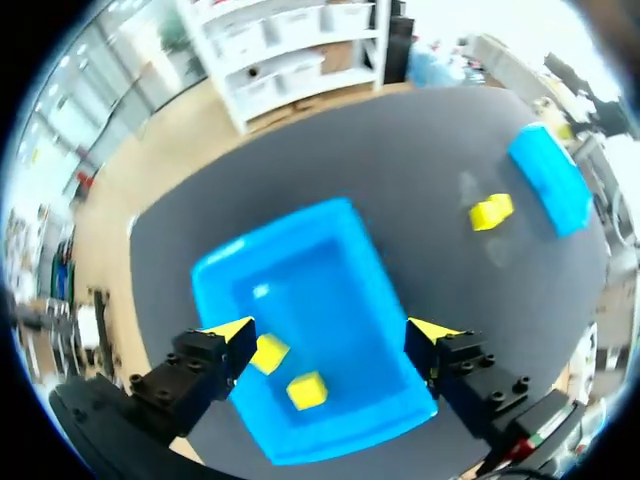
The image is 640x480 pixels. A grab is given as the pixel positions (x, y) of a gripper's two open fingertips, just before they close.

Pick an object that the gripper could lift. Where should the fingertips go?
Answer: [[288, 394], [331, 379]]

